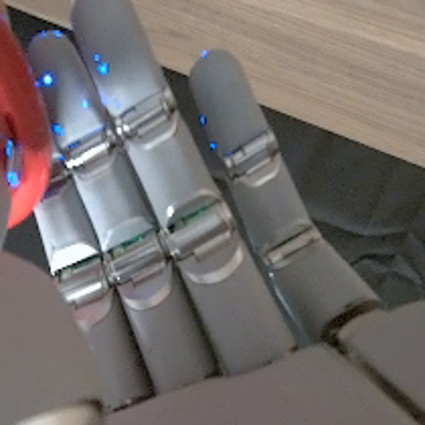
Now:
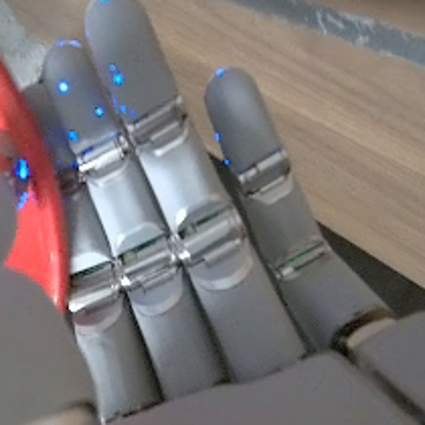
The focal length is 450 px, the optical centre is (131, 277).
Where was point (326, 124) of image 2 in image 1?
out of view
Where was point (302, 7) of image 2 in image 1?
out of view
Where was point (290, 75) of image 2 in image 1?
out of view
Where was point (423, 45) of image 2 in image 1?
out of view
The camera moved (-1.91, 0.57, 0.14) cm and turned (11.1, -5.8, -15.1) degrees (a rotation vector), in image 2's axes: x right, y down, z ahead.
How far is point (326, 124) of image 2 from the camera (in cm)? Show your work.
Match in image 1: out of view, so can't triangulate
Estimated depth ≈ 33.6 cm
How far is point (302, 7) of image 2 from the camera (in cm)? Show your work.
Match in image 1: out of view, so can't triangulate
Estimated depth ≈ 26.3 cm
